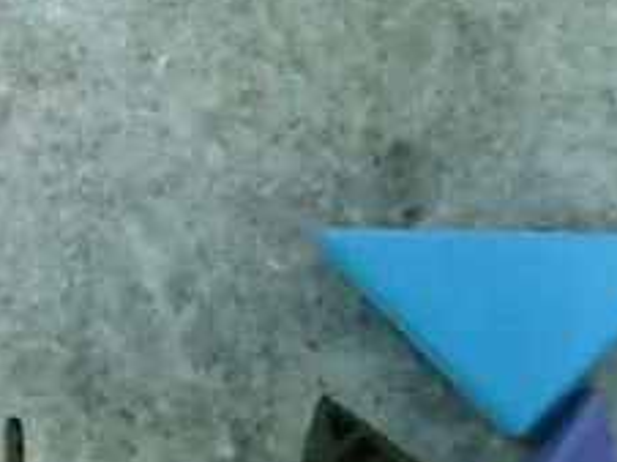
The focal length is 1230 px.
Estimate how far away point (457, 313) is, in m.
0.15
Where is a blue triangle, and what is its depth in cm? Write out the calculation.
Position in the image: (511, 313)
Endpoints: (511, 433), (514, 231)
Size in pixels = sqrt((514 - 511)**2 + (433 - 231)**2) = 202 px
Real size ~ 2.4 cm
Distance = focal length * real size / size in pixels = 1230 * 2.4 / 202 = 14.6 cm
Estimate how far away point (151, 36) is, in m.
0.16
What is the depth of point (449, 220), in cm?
15.8
